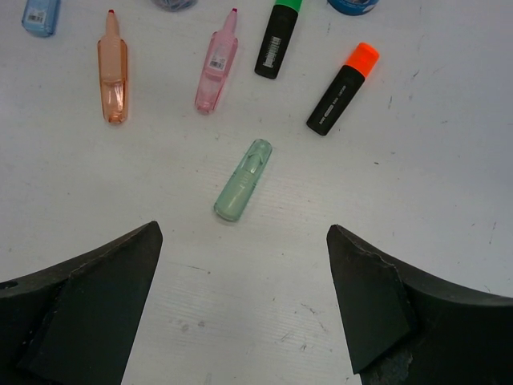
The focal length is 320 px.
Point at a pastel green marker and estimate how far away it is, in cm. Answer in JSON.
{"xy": [242, 180], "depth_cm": 29.8}
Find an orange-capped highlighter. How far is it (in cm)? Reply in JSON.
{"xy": [341, 89], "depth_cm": 31.4}
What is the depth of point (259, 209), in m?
0.309
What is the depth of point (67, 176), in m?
0.299
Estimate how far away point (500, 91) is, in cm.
34.4
